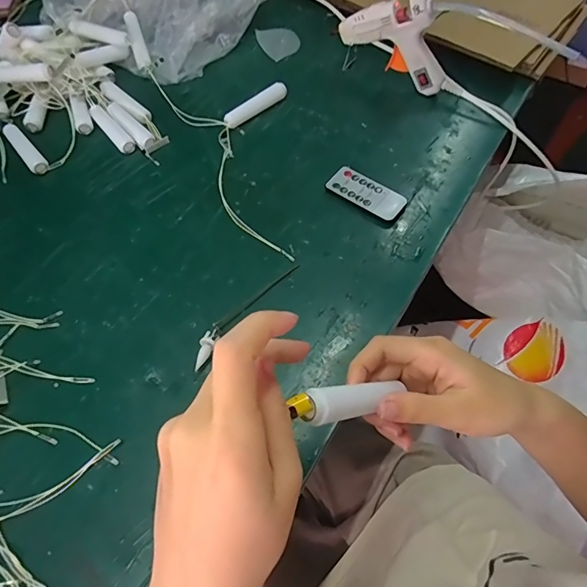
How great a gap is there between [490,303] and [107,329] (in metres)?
0.625

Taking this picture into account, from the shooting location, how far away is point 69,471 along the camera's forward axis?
0.339 metres

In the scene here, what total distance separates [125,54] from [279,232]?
0.367 meters

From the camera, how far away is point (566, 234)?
0.922m

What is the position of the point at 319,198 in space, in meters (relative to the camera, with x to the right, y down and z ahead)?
(0.029, -0.104, 0.468)

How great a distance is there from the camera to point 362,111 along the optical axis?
545mm

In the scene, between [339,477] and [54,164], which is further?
[339,477]

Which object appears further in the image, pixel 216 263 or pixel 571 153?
pixel 571 153

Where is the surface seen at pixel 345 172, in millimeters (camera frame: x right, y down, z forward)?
(58, -134, 477)

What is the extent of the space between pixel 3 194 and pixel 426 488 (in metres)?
0.598

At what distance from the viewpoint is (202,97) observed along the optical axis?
566mm

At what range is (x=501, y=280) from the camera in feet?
2.317

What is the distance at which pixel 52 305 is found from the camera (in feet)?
1.358

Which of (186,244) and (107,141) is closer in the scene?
(186,244)

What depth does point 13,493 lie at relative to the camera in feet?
1.091

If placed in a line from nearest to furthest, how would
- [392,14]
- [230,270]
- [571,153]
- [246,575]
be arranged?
[246,575] < [230,270] < [392,14] < [571,153]

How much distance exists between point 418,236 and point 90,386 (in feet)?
1.112

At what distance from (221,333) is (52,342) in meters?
0.156

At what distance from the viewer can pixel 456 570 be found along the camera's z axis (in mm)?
448

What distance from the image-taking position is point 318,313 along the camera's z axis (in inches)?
15.63

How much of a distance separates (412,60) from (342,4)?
19.3 cm

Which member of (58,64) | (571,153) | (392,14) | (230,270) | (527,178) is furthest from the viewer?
(571,153)

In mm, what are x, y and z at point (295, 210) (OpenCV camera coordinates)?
(2, -90, 462)
